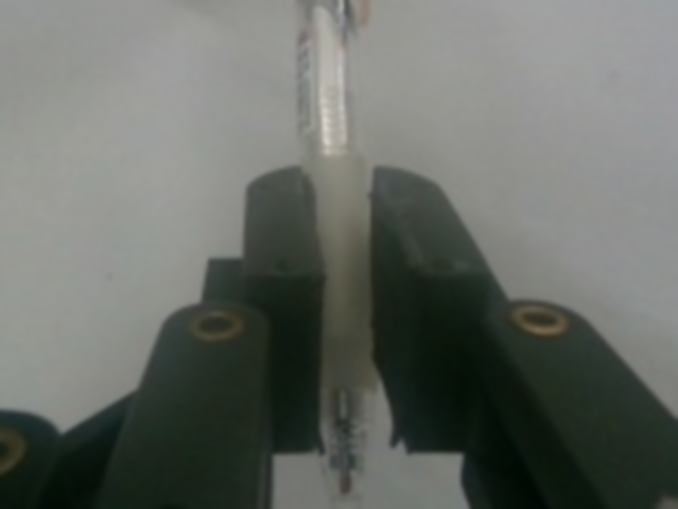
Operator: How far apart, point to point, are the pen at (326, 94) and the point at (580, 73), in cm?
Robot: 12.3
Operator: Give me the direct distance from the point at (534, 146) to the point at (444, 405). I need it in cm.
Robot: 11.9
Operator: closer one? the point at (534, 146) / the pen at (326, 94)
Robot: pen at (326, 94)
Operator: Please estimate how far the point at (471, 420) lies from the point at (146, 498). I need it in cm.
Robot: 4.3
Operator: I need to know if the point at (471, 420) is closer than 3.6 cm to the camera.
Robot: no
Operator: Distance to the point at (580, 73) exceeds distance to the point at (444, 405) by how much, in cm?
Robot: 11.3
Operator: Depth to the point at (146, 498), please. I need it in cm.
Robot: 5.2
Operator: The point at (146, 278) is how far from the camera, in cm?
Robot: 16.7
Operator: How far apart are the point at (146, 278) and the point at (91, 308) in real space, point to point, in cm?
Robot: 1.5
